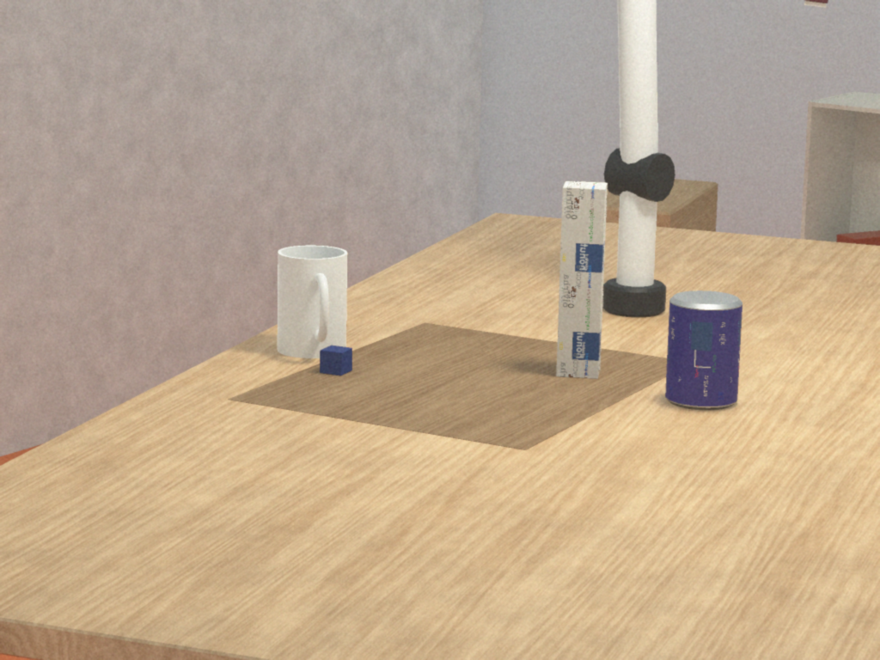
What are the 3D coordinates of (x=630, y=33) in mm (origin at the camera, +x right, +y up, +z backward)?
(220, 342, -2727)

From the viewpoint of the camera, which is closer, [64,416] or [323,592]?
[323,592]

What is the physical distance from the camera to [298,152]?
5955 millimetres

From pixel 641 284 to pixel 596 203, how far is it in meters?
0.357

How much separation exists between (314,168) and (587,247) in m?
3.589

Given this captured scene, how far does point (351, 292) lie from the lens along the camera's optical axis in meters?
2.902

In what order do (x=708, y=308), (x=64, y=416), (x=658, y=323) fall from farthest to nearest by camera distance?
(x=64, y=416) → (x=658, y=323) → (x=708, y=308)

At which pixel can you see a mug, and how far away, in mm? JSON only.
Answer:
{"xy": [311, 300], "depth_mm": 2557}

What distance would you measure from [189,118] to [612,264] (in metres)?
2.654

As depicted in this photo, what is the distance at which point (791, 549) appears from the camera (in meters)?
1.967

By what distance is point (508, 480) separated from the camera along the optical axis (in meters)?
2.141

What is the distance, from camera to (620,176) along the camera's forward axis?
2.780 m

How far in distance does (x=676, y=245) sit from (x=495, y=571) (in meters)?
1.410

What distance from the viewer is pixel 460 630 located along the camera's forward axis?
1.764 m

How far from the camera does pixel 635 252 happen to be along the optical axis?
279.6 cm

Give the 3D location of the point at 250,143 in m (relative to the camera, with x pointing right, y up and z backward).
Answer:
(-0.465, 0.459, -5.794)

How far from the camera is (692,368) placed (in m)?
2.384

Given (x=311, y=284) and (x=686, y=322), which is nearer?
(x=686, y=322)

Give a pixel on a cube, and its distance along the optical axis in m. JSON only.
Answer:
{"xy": [336, 360], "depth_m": 2.494}
